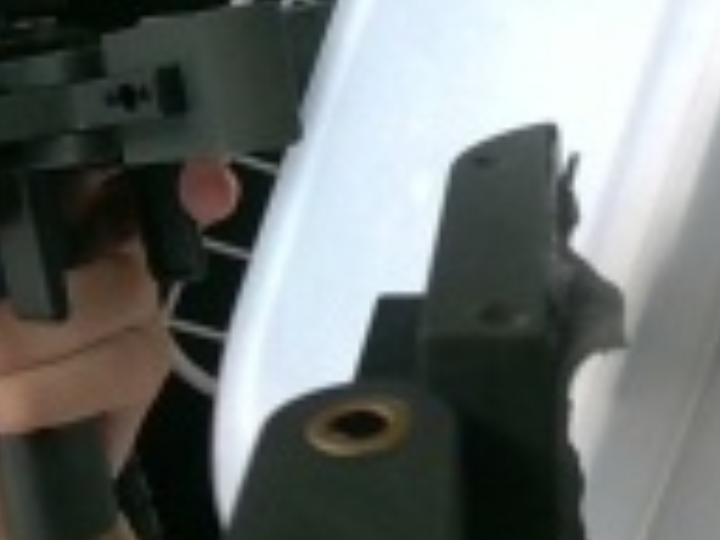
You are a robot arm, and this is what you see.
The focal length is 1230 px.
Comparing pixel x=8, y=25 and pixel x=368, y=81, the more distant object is pixel x=8, y=25.
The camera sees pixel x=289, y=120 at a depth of 20.2 cm.
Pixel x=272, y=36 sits 19.9 cm from the camera.
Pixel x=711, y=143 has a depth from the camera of 13.4 cm.
